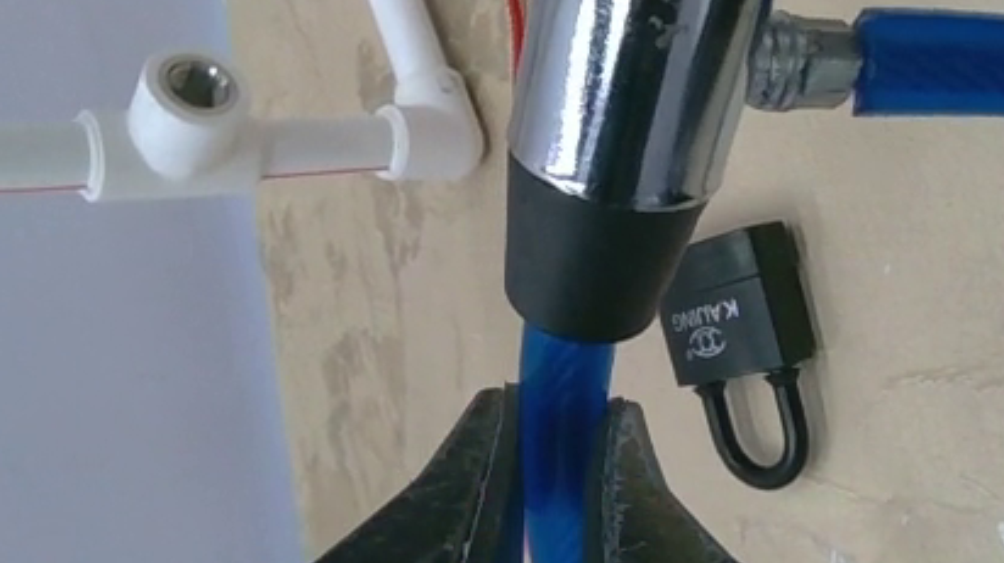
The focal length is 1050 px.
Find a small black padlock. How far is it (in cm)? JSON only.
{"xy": [734, 313], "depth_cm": 34.8}
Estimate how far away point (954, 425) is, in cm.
31.7
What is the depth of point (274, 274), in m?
0.692
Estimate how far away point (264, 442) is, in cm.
72.3
